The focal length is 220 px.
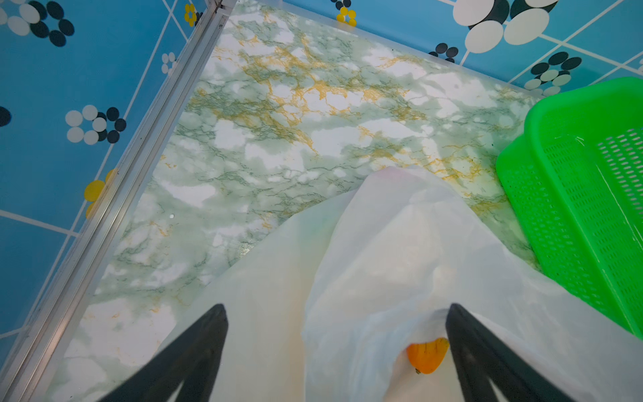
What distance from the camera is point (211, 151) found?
0.305 metres

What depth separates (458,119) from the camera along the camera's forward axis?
0.377 metres

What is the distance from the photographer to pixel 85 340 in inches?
9.29

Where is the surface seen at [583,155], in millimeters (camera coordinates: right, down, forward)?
(431, -49, 390)

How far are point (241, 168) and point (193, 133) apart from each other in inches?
3.23

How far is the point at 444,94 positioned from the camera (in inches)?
15.19

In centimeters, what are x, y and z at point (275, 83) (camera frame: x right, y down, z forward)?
(-9.3, -14.9, 34.6)

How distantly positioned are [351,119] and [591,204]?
41.4 cm

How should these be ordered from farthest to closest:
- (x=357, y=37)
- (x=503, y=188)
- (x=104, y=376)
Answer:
(x=357, y=37)
(x=503, y=188)
(x=104, y=376)

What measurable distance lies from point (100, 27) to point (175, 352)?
1.209 feet

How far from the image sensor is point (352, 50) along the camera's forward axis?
1.253ft

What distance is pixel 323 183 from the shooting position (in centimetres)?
31.6

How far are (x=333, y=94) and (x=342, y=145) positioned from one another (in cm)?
8.2

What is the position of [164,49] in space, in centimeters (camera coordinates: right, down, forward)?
(-27.1, -20.2, 35.4)

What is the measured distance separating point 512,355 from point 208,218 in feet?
0.999

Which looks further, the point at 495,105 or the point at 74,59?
the point at 495,105

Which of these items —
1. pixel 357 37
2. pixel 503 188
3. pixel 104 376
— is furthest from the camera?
pixel 357 37

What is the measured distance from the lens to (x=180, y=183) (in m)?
0.289

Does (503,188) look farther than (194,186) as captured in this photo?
Yes

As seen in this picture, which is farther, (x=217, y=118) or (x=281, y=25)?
(x=281, y=25)

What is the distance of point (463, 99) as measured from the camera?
0.389 metres

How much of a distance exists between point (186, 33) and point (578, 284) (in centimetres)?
67.0

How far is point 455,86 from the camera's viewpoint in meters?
0.394
